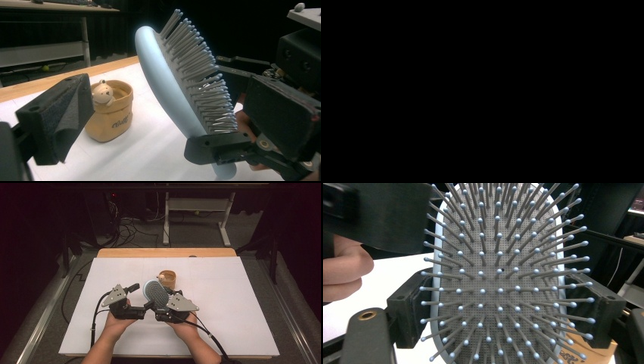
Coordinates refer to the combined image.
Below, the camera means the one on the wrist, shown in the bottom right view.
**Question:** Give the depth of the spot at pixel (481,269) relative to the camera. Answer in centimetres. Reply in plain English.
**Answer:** About 8.2 centimetres from the camera.

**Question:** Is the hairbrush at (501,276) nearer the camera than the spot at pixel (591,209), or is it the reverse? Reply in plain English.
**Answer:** The hairbrush at (501,276) sits closer.

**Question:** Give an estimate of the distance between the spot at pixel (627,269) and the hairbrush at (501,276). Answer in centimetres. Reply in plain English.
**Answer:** I get 168.0 centimetres.

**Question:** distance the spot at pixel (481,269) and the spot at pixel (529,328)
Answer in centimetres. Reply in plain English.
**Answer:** 3.7 centimetres

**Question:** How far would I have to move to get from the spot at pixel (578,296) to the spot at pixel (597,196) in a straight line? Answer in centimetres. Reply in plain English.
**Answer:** I get 175.8 centimetres.

